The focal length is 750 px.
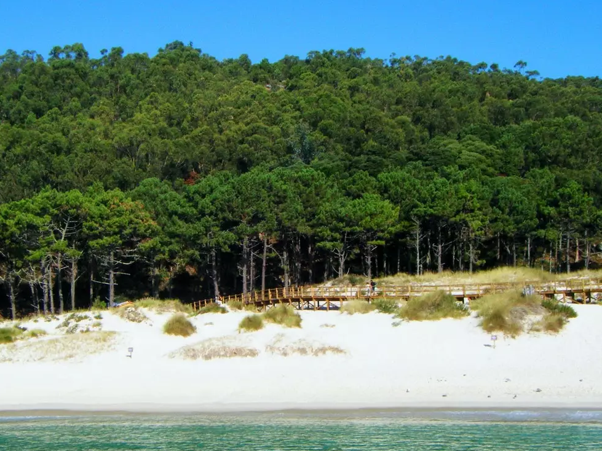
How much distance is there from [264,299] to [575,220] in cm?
2953

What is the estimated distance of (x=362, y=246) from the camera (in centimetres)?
6295

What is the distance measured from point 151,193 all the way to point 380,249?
816 inches

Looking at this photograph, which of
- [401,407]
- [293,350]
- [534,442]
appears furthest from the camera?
[293,350]

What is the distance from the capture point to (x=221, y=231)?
55.9 meters

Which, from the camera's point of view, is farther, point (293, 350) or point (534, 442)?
point (293, 350)

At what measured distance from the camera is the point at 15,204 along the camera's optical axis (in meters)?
54.8

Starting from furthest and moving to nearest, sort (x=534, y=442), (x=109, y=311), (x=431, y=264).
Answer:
(x=431, y=264)
(x=109, y=311)
(x=534, y=442)

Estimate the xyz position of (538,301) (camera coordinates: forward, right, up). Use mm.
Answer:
(41384, 12850, -4153)

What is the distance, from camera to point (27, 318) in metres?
48.4

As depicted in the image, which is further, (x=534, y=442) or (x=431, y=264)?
(x=431, y=264)

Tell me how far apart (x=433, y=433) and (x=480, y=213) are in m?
38.2

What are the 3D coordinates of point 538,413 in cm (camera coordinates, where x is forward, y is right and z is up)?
(2796, 877, -696)

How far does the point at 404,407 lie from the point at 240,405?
6740mm

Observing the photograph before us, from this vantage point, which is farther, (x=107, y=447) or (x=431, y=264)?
(x=431, y=264)

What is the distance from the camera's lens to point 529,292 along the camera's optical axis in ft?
144

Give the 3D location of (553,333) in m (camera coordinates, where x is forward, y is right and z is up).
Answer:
(37.75, 12.50, -5.41)

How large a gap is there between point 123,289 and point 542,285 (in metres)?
34.5

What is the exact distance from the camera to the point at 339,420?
2767 centimetres

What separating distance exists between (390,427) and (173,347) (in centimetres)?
1722

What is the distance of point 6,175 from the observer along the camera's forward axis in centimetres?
7336

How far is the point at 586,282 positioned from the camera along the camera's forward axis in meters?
46.9

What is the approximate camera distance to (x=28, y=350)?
1543 inches
